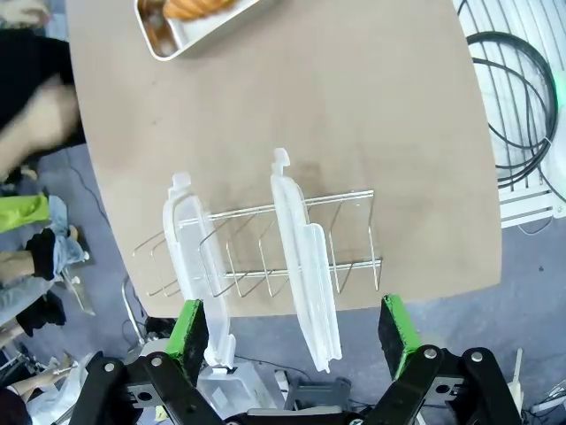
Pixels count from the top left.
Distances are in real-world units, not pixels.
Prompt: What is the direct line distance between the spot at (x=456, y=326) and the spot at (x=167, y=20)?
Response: 148.7 centimeters

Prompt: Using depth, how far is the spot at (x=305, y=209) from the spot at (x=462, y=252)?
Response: Roughly 23.7 centimeters.

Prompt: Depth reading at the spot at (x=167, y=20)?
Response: Around 37.8 centimeters.

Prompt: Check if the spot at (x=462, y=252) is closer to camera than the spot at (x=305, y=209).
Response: No.

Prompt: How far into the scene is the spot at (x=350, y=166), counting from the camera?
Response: Depth: 36.7 centimeters.

